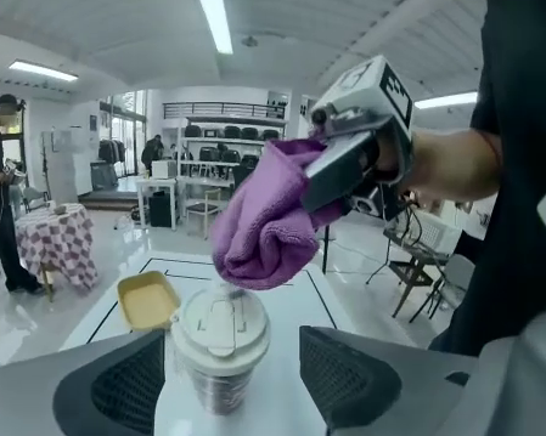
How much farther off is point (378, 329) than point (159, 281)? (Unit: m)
1.22 m
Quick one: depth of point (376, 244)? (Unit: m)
3.83 m
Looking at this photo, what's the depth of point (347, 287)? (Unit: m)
2.24 m
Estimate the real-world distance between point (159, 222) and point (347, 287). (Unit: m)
3.02 m
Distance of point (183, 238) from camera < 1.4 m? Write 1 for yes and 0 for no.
0
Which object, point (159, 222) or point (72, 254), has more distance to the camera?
Point (159, 222)
